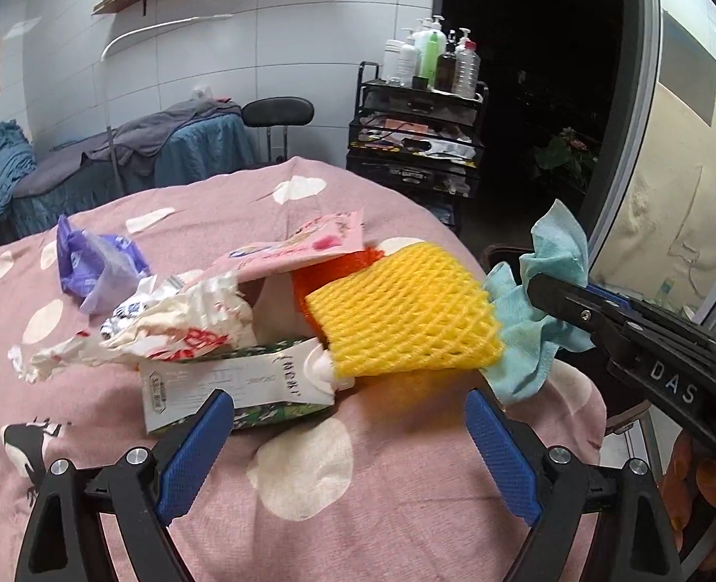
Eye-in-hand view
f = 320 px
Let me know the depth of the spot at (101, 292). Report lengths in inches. approx. 7.9in
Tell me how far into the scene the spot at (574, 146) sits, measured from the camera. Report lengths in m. approx. 1.745m
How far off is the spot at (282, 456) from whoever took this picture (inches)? approx. 6.2in
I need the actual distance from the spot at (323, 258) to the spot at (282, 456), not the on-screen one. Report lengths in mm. approx. 116mm
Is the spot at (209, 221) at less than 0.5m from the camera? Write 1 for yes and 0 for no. 1
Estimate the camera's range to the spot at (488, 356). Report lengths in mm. approx. 144mm
